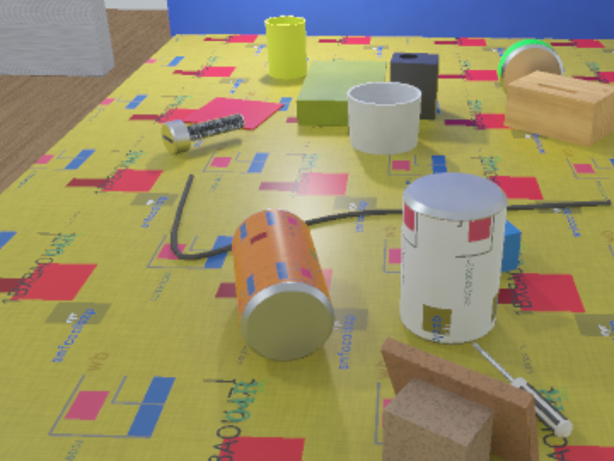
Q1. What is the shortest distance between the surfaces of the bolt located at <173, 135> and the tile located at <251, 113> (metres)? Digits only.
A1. 0.018

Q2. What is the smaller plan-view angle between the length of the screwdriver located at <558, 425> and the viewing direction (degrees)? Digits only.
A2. 22

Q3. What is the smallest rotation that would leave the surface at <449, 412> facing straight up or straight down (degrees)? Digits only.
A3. 0

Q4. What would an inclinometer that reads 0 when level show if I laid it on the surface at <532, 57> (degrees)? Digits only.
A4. 89

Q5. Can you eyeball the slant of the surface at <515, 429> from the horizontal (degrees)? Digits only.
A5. 69

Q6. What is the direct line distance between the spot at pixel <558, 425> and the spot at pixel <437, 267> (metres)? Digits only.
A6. 0.132

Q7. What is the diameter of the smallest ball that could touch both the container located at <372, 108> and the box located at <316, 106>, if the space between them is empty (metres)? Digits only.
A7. 0.009

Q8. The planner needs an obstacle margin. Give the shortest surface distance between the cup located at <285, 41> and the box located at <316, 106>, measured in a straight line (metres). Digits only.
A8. 0.033

